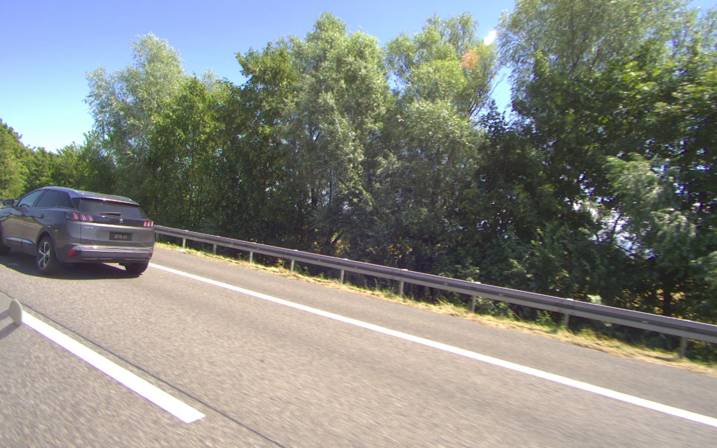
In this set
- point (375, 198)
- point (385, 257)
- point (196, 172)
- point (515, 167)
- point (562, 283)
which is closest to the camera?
point (562, 283)

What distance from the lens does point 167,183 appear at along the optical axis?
71.0 ft

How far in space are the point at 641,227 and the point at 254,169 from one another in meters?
14.9

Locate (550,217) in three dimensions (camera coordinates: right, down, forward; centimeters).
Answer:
(694, -59, 1346)

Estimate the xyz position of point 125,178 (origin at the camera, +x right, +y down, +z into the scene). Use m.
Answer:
(-15.32, -3.48, 24.09)

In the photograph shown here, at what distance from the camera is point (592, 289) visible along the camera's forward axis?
10.4m

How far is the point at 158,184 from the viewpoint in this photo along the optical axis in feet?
68.4

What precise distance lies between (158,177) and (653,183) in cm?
2380

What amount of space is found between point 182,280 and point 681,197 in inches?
522

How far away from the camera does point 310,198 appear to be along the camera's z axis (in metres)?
17.5

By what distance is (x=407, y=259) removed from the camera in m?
12.9

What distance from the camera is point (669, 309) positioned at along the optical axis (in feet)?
37.5

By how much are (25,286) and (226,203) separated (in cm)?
1212

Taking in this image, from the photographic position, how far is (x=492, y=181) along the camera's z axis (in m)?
13.0

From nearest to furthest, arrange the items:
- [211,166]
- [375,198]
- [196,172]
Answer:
[375,198] → [211,166] → [196,172]

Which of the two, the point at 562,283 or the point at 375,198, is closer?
the point at 562,283

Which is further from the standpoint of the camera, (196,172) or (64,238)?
(196,172)

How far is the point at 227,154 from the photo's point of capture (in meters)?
17.9

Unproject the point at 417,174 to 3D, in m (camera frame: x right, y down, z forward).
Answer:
(2.07, -2.06, 13.32)

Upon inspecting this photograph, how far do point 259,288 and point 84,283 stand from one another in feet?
10.9

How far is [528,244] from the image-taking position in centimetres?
1267

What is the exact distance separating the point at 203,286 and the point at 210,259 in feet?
17.4

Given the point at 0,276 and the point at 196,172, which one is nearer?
the point at 0,276
